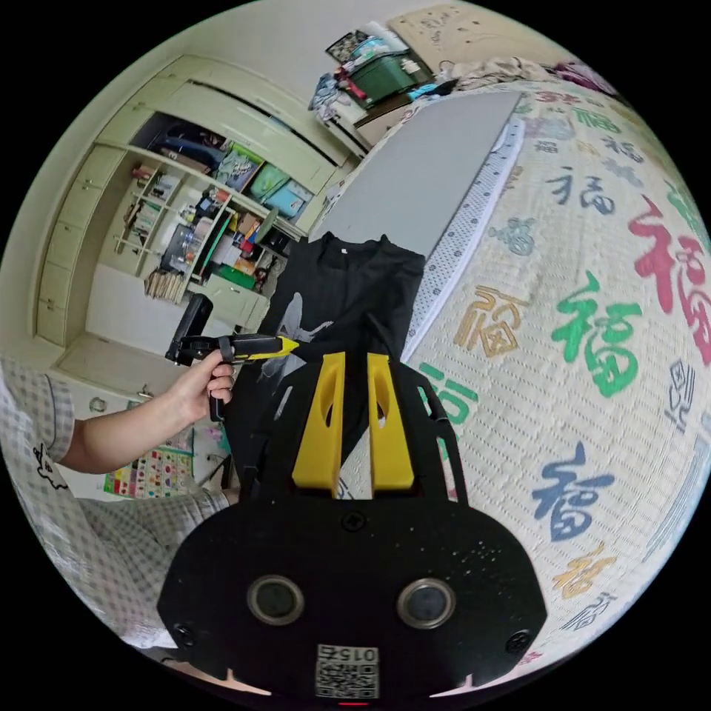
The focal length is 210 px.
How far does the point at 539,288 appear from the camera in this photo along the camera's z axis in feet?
0.51

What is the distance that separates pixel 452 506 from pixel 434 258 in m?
0.28

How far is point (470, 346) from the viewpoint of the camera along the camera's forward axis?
19.7 centimetres

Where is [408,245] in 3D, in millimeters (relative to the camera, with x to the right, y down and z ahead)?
(77, -174, 282)

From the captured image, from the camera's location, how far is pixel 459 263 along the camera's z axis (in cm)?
22.3

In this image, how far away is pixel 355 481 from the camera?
0.24m

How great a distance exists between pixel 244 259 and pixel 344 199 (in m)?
1.96

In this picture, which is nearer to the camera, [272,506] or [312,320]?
[272,506]

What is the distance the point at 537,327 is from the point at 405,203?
1.030ft

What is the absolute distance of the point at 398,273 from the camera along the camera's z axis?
10.50 inches

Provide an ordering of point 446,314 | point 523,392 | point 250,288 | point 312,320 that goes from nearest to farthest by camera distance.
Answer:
point 523,392 < point 446,314 < point 312,320 < point 250,288

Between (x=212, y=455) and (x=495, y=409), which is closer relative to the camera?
(x=495, y=409)

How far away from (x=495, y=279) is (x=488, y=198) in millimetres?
142

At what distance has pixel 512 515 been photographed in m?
0.12

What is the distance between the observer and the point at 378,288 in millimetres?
286

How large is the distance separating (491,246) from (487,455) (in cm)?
23.5

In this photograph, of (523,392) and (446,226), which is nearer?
(523,392)

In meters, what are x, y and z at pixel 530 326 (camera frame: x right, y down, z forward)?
(0.165, -0.032, 0.157)

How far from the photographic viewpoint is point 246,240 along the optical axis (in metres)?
1.78

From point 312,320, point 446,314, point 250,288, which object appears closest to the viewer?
point 446,314

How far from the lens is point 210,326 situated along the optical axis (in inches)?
87.68

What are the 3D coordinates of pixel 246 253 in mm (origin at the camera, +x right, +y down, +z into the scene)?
(-1208, -1159, 1904)

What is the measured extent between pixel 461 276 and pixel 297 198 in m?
2.24
